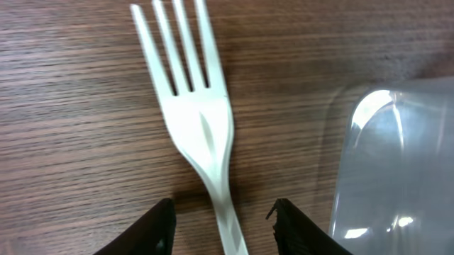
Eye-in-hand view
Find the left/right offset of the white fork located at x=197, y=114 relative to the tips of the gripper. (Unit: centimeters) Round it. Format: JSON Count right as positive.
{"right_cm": -1}

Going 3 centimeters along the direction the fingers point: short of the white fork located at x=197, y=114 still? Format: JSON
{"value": false}

